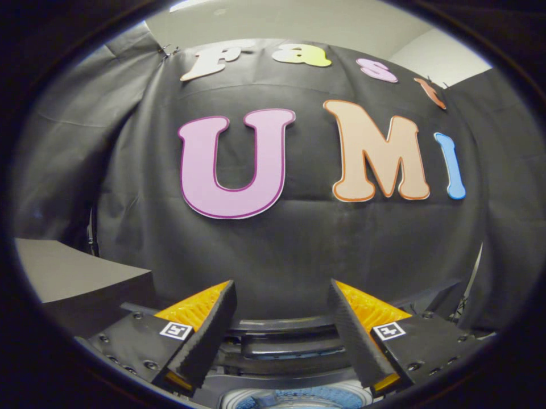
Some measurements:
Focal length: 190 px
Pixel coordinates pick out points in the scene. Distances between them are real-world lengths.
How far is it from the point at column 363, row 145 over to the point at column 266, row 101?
298 mm

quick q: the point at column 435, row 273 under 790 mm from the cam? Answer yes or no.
yes

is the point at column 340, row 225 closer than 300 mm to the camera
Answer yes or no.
no

